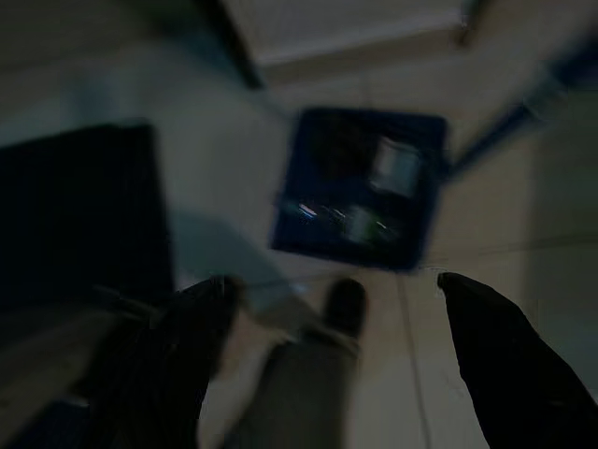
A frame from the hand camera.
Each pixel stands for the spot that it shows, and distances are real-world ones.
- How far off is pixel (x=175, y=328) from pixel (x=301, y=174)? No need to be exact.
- 23 in
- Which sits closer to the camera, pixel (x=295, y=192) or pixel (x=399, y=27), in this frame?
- pixel (x=399, y=27)
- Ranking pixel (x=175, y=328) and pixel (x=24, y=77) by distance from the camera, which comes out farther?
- pixel (x=24, y=77)
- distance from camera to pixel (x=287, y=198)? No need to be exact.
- 25 in
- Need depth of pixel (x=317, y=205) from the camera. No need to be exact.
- 25 in
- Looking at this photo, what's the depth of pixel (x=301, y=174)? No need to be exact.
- 25 in
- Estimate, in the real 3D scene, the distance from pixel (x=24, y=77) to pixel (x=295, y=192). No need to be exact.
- 29 in
